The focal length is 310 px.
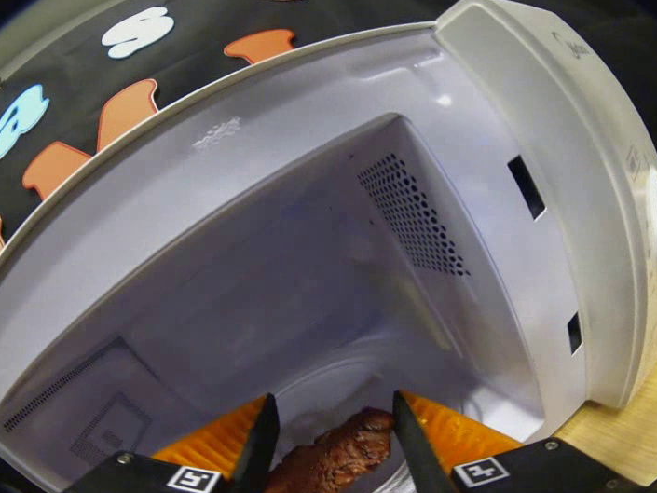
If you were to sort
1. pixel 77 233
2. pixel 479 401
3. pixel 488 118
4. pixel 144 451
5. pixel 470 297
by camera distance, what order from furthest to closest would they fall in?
pixel 144 451 > pixel 479 401 > pixel 470 297 > pixel 488 118 > pixel 77 233

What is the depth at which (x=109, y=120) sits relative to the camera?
433 mm

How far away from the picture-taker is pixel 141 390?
0.235 meters

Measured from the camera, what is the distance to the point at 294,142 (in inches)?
2.57

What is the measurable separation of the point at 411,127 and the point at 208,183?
0.054m

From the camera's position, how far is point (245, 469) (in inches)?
2.69

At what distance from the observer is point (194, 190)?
0.061 metres

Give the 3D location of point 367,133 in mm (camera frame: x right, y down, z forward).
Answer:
(11, -35, 77)

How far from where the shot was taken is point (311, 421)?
22.1 centimetres

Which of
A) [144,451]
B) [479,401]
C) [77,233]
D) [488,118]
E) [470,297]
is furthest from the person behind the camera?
[144,451]

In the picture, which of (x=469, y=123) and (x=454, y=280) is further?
(x=454, y=280)

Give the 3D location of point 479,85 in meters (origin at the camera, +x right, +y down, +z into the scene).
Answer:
(0.047, -0.059, 0.073)

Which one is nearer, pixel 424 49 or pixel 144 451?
pixel 424 49

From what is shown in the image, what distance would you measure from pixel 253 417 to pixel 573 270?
0.149 m

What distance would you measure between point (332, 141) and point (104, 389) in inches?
12.27

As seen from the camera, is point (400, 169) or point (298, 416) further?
point (298, 416)

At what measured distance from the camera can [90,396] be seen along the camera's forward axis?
0.174m

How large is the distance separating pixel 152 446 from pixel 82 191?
30.7cm

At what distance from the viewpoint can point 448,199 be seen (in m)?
0.081

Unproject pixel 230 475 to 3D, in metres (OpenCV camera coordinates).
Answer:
(-0.031, 0.080, 0.063)

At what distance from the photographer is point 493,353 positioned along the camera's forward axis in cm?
11.6
